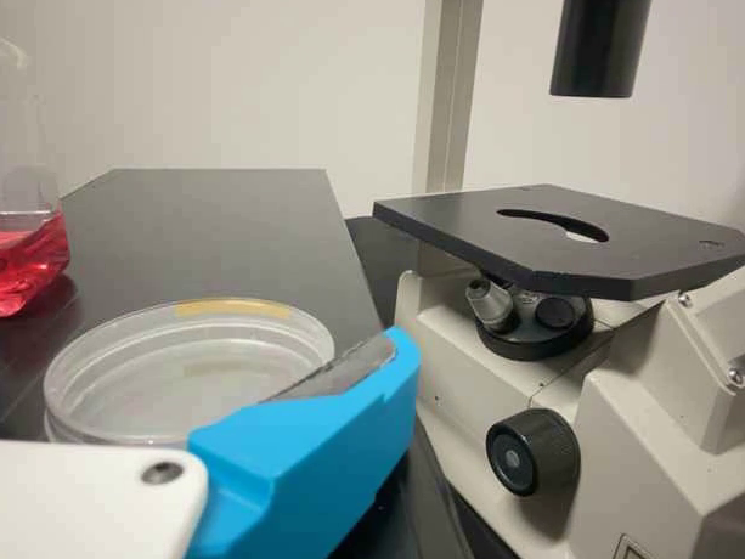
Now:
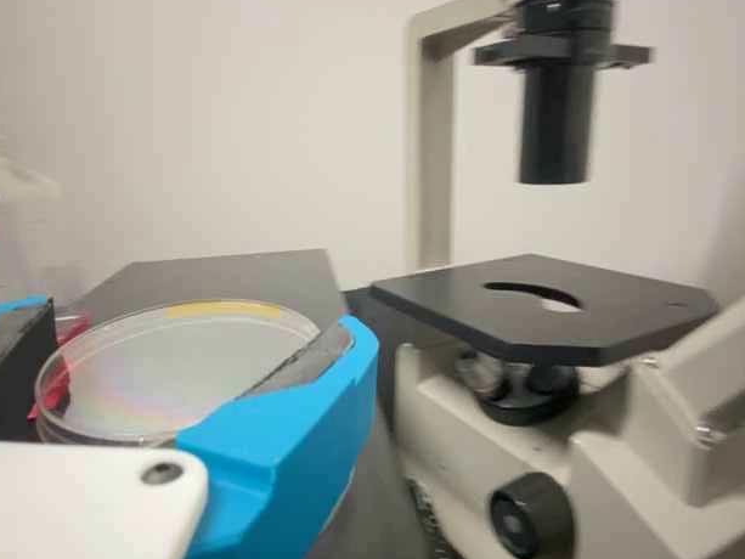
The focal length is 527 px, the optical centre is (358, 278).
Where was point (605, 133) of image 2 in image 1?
hidden
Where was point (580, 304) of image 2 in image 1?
[606, 236]
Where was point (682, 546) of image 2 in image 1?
[696, 492]
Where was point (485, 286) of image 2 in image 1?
[502, 212]
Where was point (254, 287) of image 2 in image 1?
[249, 202]
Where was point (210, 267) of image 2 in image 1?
[202, 180]
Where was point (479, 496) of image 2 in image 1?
[476, 429]
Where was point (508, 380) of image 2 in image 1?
[517, 314]
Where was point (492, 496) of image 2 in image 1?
[491, 430]
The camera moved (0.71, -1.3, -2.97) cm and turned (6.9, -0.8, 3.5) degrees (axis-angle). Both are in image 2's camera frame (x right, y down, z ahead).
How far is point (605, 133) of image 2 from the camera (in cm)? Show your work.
In image 1: hidden, so can't triangulate
Estimated depth: about 110.0 cm
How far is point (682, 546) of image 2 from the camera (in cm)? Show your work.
In image 1: (696, 492)
Lens distortion: small
Corrected for the turn = (696, 492) rotated by (-6.9, 0.8, -3.5) degrees = (742, 549)
Parallax in x = 742 - 682 = 60 px
Pixels from centre = 742 - 358 = 384 px
Depth = (focal length * move right - pixels from centre * move ahead) / parallax = (527 * 0.71 - 384 * (-2.97)) / 60 = (374.17 - (-1140.48)) / 60 = 1514.65 / 60 = 25.2 cm
